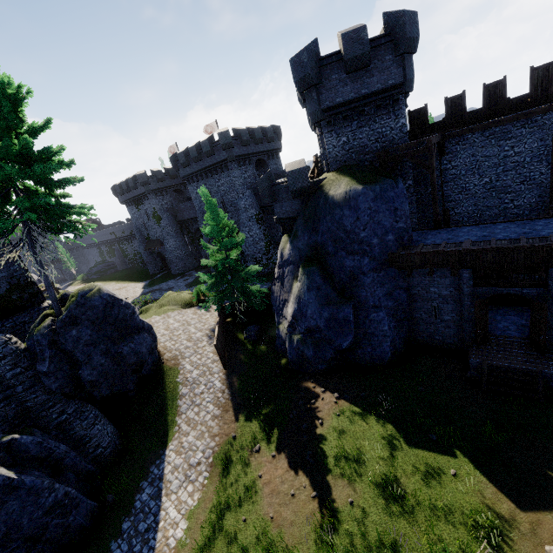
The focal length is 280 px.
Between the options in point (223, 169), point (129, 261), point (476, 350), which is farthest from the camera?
point (129, 261)

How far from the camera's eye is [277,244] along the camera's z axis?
122 ft

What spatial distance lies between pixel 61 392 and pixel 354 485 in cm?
1384

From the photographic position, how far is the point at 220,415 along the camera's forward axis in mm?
15034

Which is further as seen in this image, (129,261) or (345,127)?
(129,261)

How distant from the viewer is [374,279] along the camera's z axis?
51.2 ft

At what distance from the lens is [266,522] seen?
1023 cm

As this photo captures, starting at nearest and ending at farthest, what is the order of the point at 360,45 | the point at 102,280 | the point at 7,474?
the point at 7,474 → the point at 360,45 → the point at 102,280

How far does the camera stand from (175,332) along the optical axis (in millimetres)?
21786

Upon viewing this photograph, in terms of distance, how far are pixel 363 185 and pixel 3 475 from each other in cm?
1970

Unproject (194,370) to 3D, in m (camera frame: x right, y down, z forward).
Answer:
(-5.31, 6.09, 18.01)

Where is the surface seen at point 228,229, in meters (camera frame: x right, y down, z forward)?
(-3.73, -3.64, 21.62)

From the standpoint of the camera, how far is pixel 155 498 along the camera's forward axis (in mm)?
12212

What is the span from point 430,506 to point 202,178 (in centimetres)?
3736

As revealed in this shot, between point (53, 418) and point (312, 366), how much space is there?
13.4 metres

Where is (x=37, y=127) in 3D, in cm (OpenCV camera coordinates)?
(-1029, -639, 1196)

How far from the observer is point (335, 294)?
53.5ft

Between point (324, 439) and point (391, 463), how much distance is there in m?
2.88

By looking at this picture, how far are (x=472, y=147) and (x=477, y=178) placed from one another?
6.03ft

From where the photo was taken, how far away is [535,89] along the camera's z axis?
49.1ft

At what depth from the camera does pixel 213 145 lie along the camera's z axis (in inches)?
1286

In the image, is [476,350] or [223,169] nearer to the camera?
[476,350]

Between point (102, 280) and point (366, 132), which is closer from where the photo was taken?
point (366, 132)
